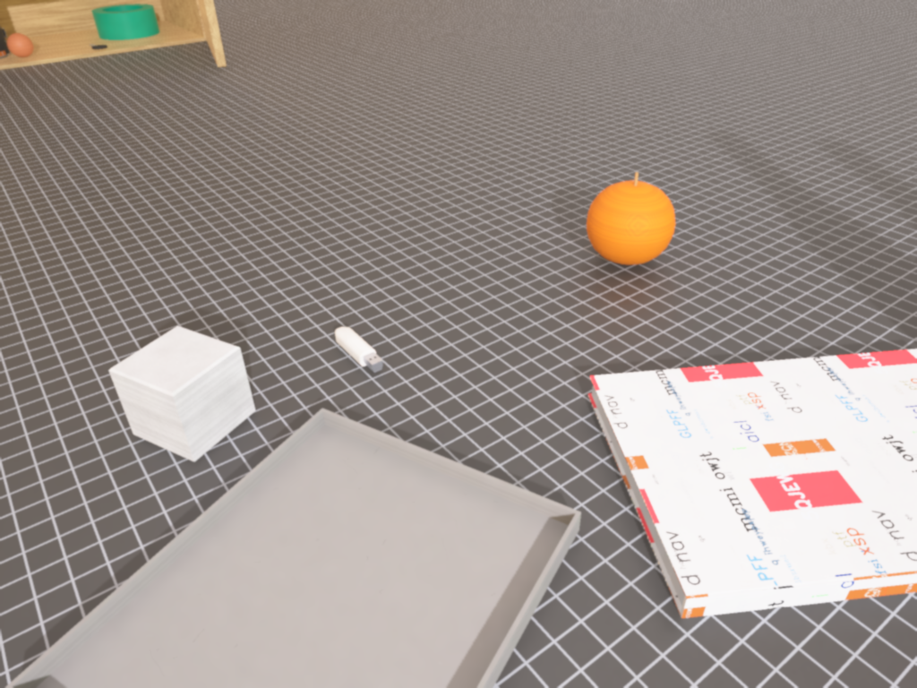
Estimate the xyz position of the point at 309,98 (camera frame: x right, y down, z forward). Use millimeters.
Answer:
(-216, -355, 992)

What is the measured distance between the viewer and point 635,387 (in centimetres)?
40.6

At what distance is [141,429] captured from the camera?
39.2cm

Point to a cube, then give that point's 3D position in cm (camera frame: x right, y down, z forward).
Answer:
(184, 391), at (-14.5, 2.5, 36.0)

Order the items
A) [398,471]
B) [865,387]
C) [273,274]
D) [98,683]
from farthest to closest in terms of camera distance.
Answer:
1. [273,274]
2. [865,387]
3. [398,471]
4. [98,683]

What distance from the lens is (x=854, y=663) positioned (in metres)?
0.279

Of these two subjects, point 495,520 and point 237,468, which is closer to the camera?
point 495,520

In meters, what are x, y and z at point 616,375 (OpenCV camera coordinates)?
(0.096, 0.019, 0.416)

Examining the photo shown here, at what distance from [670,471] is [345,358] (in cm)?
22.3

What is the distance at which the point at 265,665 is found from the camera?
28.0 cm

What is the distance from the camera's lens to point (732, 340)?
0.470 meters

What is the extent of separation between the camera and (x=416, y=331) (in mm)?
486

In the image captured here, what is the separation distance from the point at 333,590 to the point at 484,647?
0.073 metres

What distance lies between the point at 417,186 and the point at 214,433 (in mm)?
397

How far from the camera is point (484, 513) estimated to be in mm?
344

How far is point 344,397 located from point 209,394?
83 mm

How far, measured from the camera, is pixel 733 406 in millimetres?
391

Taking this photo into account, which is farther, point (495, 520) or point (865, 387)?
point (865, 387)
